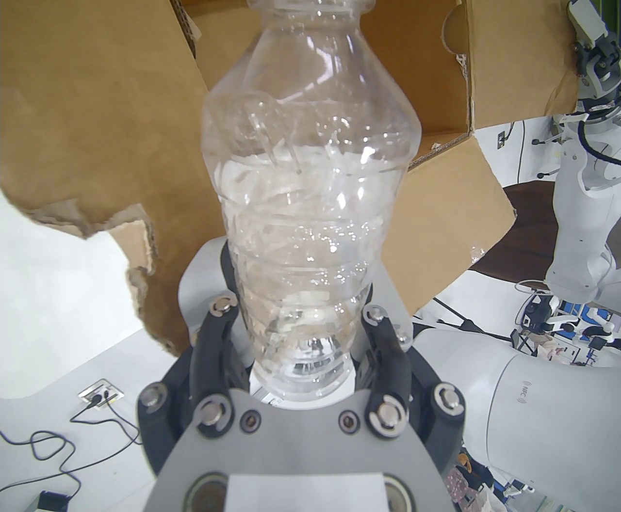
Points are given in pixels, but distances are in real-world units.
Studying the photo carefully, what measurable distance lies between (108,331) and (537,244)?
1.074 m

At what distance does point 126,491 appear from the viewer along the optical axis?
0.956 metres

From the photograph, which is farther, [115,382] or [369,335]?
[115,382]

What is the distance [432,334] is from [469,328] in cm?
130.5

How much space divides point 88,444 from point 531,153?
3.848m

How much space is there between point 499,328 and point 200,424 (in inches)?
147.21

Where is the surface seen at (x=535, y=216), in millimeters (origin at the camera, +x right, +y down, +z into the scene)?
(751, -134, 696)

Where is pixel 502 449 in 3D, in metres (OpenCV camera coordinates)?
(0.333, 0.315, 0.345)

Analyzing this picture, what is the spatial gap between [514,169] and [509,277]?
77.26 inches

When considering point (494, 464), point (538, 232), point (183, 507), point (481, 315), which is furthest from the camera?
point (481, 315)

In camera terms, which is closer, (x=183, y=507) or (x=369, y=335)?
(x=183, y=507)

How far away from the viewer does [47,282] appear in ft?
0.795

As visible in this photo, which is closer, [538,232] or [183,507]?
[183,507]

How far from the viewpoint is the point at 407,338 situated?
0.289 ft

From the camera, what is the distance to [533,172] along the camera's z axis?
2.263 m

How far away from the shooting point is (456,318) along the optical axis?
2.332 meters

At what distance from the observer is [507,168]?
1.925 m

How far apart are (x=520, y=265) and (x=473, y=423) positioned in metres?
0.598

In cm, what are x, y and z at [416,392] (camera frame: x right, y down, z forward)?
(3.7, 4.3, 7.2)

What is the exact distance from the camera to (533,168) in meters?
2.234

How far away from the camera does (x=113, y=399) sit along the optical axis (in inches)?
33.88

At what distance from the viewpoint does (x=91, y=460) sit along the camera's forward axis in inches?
33.85

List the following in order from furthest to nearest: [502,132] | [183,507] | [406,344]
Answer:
[502,132] → [406,344] → [183,507]
